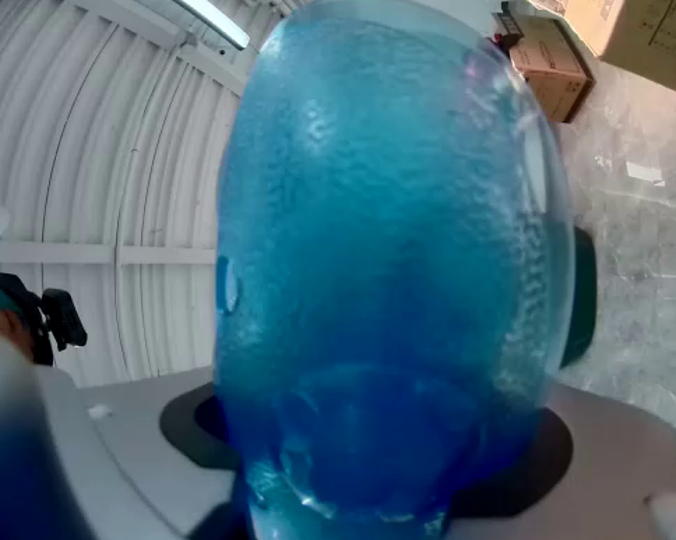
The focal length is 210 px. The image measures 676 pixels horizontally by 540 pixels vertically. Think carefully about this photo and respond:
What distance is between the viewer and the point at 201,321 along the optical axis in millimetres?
1810

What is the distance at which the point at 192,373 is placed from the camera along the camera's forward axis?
1689 mm

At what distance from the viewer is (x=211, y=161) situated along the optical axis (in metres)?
1.690

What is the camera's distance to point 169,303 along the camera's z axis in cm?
153.8

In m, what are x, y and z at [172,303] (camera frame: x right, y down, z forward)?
(-1.396, 0.292, 1.561)

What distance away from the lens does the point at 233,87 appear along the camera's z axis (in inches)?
61.03

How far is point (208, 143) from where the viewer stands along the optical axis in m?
1.614

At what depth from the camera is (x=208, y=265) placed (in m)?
1.838

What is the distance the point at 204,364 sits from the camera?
1.819 metres

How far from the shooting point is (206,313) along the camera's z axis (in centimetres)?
184.8

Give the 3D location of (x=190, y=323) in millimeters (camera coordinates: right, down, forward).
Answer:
(-1330, 484, 1711)
